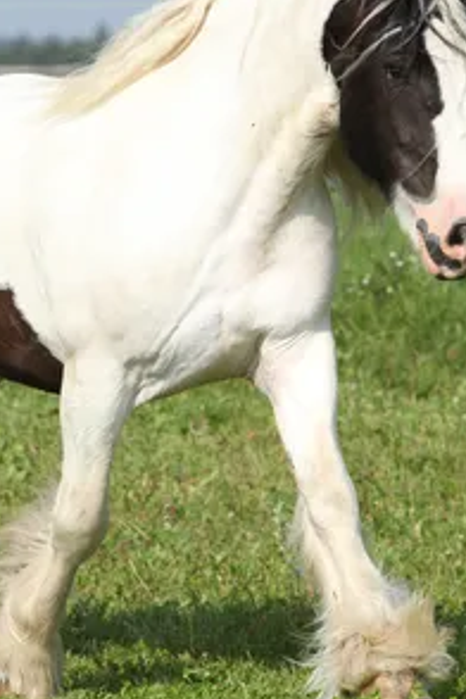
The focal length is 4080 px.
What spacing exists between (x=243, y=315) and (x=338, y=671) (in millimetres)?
1032

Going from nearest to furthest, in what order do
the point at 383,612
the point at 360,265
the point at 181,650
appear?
the point at 383,612 → the point at 181,650 → the point at 360,265

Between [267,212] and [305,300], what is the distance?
0.92 feet

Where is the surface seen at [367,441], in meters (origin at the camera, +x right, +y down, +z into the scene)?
(0.61, 0.41, 18.42)

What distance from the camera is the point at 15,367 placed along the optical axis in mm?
12072

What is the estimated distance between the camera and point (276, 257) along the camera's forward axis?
35.9 ft

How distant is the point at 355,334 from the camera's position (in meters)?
22.0

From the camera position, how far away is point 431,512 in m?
16.3

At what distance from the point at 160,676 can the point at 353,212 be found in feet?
6.97

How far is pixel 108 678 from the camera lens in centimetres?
1280

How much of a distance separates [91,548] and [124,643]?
6.15 ft

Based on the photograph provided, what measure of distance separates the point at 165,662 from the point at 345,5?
10.4 ft

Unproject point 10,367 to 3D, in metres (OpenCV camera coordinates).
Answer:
(-0.66, 0.05, 12.12)

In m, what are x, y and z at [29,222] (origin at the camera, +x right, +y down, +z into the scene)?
(-0.58, -0.36, 11.58)

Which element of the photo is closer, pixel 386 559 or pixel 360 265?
pixel 386 559

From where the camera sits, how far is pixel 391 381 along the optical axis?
21.2 m

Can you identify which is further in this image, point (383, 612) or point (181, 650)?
point (181, 650)

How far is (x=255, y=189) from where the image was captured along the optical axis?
35.6ft

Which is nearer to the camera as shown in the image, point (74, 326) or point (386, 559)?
point (74, 326)

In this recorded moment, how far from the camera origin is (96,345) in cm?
1120

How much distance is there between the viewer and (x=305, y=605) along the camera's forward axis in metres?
14.1

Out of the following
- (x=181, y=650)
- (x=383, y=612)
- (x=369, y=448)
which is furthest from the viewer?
(x=369, y=448)

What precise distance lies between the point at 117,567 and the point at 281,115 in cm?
460
